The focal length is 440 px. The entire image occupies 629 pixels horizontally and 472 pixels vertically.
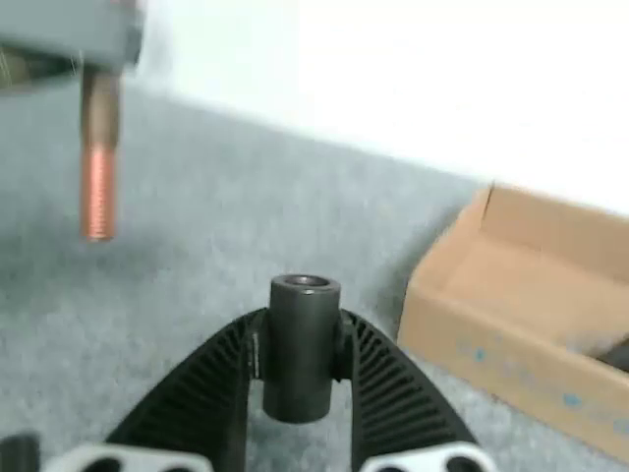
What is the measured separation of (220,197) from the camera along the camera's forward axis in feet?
1.29

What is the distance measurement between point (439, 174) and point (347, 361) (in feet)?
1.22

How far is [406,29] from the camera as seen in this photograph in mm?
428

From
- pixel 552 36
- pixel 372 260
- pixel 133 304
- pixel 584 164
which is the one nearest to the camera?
pixel 133 304

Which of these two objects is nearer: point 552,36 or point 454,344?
point 454,344

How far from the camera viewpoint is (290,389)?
116 mm

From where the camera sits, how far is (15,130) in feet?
1.60

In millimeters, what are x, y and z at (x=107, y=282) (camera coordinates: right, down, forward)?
(-145, 31, 296)

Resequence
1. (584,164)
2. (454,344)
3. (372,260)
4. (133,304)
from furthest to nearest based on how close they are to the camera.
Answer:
(584,164)
(372,260)
(133,304)
(454,344)

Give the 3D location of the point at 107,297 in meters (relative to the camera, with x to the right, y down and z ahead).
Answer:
(-0.140, 0.039, 0.284)

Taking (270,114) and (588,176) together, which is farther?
(270,114)

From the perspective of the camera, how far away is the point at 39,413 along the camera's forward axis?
21.7cm

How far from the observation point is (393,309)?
29.0 cm

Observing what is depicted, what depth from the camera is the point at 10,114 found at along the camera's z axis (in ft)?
1.72

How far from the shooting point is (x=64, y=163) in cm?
43.1

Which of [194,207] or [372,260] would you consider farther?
[194,207]

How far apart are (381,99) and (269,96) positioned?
0.15 m

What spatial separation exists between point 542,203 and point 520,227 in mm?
26

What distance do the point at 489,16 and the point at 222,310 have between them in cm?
33.4

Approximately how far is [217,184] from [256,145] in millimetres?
97

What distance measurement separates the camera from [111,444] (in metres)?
0.07

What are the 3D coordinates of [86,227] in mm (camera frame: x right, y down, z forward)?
(-64, -2, 119)

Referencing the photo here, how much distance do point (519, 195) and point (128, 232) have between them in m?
0.30
